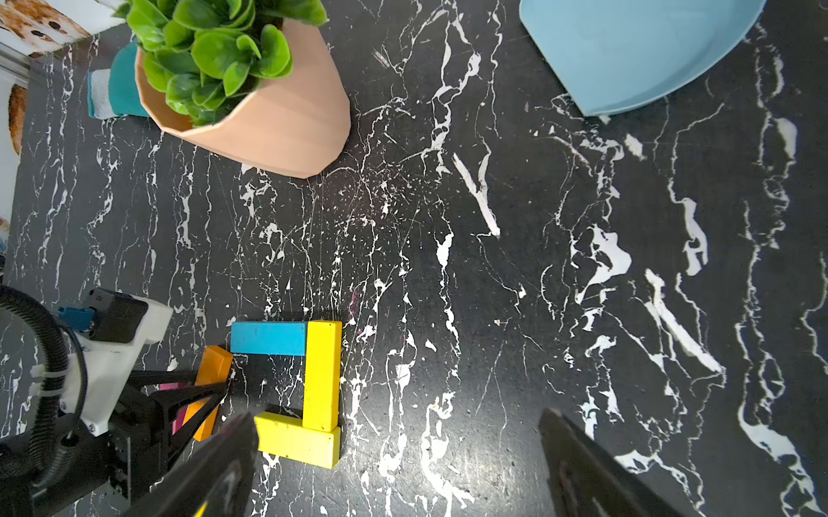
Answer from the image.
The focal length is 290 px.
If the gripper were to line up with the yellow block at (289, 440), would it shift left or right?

left

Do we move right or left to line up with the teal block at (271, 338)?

left

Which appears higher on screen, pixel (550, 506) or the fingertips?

the fingertips

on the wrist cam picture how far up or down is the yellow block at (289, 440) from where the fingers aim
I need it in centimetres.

down by 17.2

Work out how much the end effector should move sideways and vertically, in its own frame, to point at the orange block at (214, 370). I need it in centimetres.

left by 19.9, then down by 14.3

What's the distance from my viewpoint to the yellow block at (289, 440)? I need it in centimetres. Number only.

27.0

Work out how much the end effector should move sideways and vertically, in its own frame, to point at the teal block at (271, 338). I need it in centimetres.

left by 13.1, then down by 10.4

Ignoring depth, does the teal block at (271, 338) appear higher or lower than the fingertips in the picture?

higher

